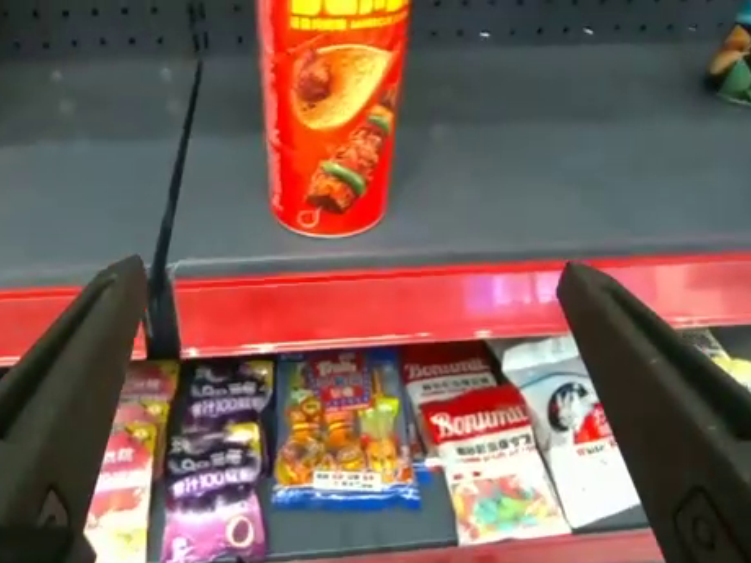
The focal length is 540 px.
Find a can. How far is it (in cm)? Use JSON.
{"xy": [333, 39], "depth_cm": 21.4}
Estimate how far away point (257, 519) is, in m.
0.563
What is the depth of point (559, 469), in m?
0.607
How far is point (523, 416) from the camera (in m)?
0.618
